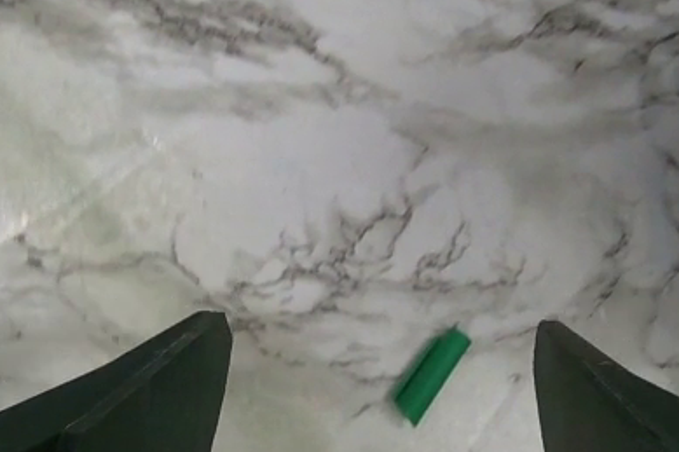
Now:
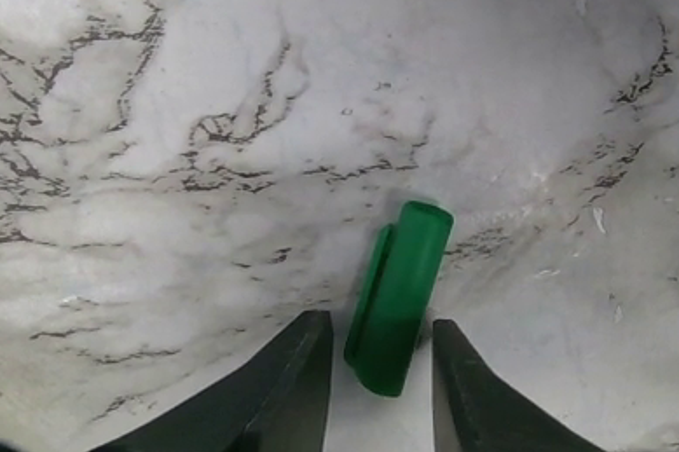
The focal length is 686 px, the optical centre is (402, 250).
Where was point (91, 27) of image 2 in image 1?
[383, 213]
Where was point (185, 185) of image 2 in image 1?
[414, 287]
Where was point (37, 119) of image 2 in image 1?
[353, 252]
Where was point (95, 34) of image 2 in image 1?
[384, 216]
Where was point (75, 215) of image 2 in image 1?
[362, 299]
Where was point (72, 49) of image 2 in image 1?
[373, 222]
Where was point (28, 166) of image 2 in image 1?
[345, 274]
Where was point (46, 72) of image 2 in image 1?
[361, 231]
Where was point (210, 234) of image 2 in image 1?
[422, 313]
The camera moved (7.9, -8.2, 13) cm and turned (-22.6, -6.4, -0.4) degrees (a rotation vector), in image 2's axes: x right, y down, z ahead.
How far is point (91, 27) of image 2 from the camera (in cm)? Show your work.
Same point in image 1: (383, 213)
Lens distortion: small
Without the rotation = (383, 213) rotated by (22.6, 6.4, 0.4) degrees = (464, -81)
Disparity in x = 464 - 91 = 373 px
Pixels from centre = 464 - 402 = 62 px
Depth = (focal length · move right - pixels from centre · move ahead) / disparity = (686 · 7.9 - 62 · 13) / 373 = (5419.4 - 806) / 373 = 4613.4 / 373 = 12.4 cm
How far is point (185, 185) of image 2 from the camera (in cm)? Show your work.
Same point in image 1: (414, 287)
Lens distortion: small
Without the rotation = (414, 287) rotated by (22.6, 6.4, 0.4) degrees = (496, 6)
Disparity in x = 496 - 185 = 311 px
Pixels from centre = 496 - 402 = 94 px
Depth = (focal length · move right - pixels from centre · move ahead) / disparity = (686 · 7.9 - 94 · 13) / 311 = (5419.4 - 1222) / 311 = 4197.4 / 311 = 13.5 cm
